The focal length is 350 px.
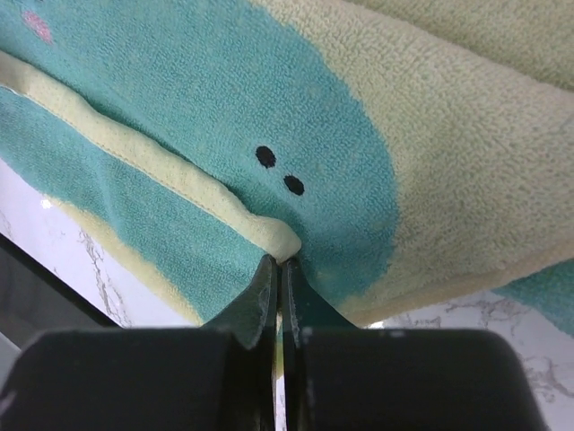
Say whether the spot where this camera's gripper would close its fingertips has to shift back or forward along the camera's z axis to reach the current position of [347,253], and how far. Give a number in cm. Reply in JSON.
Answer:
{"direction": "back", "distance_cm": 2.6}

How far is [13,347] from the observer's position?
33.9cm

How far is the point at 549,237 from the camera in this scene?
0.077 metres

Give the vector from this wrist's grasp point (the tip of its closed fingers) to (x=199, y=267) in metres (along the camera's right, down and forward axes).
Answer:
(-0.038, 0.003, 0.015)

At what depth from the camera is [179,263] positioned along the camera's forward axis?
0.168 m

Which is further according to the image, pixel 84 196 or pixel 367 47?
pixel 84 196

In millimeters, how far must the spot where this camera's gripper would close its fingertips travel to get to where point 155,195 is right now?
66

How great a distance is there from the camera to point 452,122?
82mm

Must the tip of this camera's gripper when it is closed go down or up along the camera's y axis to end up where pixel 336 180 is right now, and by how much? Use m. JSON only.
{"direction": "up", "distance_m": 0.032}

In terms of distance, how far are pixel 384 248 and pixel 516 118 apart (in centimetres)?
5.2

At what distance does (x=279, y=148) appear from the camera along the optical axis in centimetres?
11.7

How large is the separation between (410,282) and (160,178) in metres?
0.111

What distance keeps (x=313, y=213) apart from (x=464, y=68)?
0.205 feet

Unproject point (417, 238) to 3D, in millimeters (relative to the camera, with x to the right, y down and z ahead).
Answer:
(39, 6, 102)

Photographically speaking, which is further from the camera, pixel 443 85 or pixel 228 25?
pixel 228 25

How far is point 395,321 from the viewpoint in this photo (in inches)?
5.58

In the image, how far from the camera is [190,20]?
112mm

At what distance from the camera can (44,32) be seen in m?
0.149

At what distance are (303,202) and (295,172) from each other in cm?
1.1

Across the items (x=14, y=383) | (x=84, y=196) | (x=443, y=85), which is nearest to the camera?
(x=14, y=383)

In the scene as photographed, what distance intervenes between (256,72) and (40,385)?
9.8cm

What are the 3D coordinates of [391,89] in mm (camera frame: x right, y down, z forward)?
(27, -32, 87)

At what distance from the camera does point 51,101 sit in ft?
0.548

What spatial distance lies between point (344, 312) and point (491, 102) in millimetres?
90

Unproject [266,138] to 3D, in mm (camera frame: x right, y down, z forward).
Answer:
(-6, -26, 117)

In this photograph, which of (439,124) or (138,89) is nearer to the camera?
(439,124)

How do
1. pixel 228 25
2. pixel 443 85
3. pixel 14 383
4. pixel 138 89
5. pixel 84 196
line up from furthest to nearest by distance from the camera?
pixel 84 196 > pixel 138 89 > pixel 228 25 > pixel 443 85 > pixel 14 383
